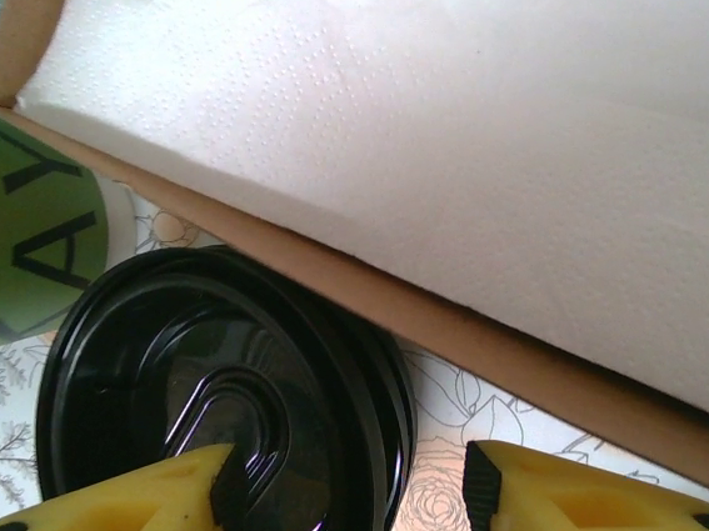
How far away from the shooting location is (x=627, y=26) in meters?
0.073

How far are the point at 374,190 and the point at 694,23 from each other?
0.171 feet

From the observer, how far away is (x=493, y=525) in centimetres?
7.7

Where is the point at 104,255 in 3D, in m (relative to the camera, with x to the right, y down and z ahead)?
(-0.077, -0.003, 0.149)

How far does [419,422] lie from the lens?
133mm

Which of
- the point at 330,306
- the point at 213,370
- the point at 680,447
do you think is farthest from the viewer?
the point at 213,370

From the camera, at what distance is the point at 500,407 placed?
12.5 cm

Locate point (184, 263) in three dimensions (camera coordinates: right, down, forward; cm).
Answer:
(-3.6, 0.0, 10.3)

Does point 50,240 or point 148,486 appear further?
point 50,240

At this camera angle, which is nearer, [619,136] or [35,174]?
[619,136]

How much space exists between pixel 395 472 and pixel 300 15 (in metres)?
0.091

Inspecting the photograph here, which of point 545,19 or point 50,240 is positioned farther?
point 50,240

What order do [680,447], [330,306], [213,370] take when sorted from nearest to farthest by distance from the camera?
1. [680,447]
2. [330,306]
3. [213,370]

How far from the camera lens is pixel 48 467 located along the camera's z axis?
0.115 m

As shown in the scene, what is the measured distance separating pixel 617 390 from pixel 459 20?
0.209 ft

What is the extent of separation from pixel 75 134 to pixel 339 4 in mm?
62

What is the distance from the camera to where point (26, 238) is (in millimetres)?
123

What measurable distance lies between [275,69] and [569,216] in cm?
5.8

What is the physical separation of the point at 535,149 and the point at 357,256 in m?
0.034

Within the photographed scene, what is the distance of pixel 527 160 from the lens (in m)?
0.077

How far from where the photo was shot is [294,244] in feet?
0.298

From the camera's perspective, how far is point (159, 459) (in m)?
0.126

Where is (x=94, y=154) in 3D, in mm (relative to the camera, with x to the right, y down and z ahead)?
(-55, -23, 102)
